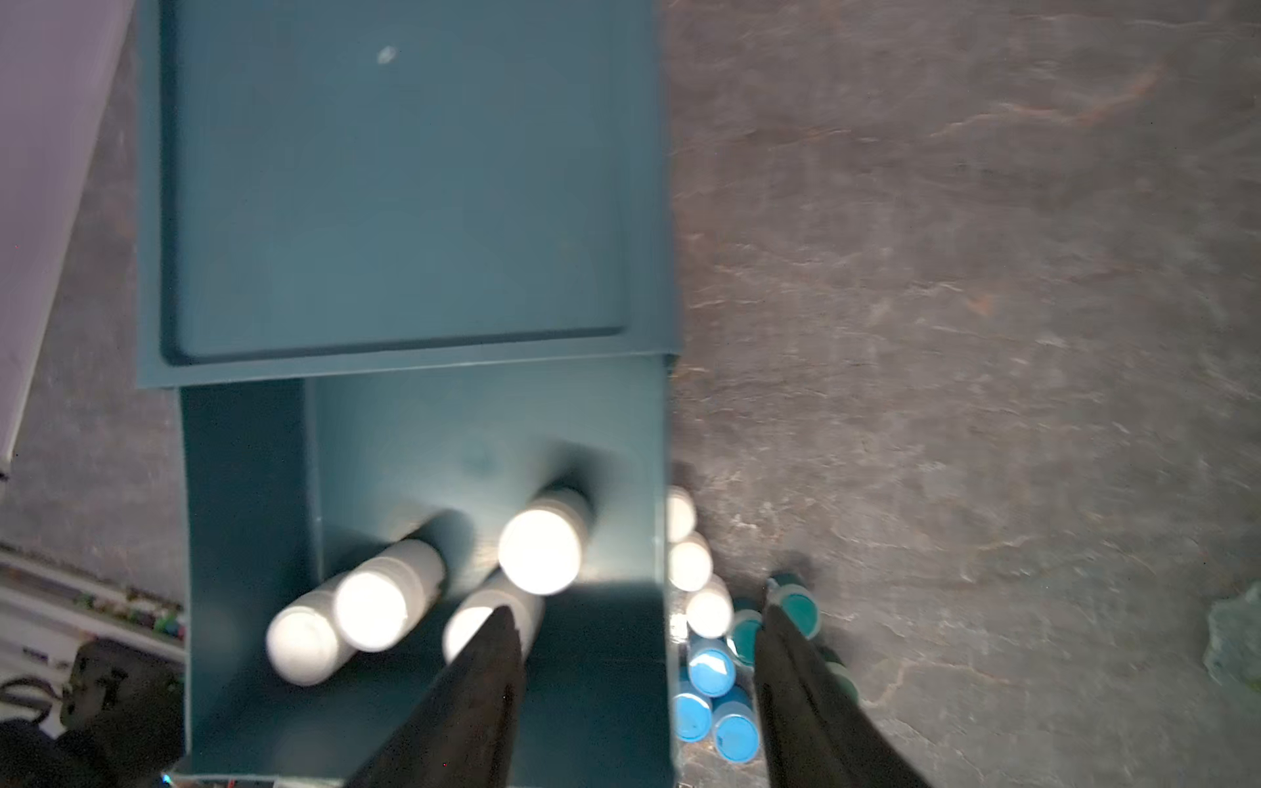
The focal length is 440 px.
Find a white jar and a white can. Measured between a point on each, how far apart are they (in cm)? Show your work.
White jar: at (387, 595), depth ≈ 18.5 cm
White can: at (309, 649), depth ≈ 18.7 cm
Offset in the image plane ≈ 4.1 cm
Depth offset = 18.7 - 18.5 = 0.2 cm
Total distance = √(offset in the image plane² + depth offset²) = √(4.1² + 0.2²) = 4.1 cm
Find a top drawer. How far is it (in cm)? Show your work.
Location: (404, 203)
Opposite edges: (141, 192), (666, 192)
Apparent size = 666 - 141 = 525 px
True size ≈ 17.1 cm
Depth = focal length × true size / apparent size = 440 × 17.1 / 525 = 14.3 cm
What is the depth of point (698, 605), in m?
0.320
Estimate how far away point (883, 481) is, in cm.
34.5
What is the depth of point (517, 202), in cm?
13.9
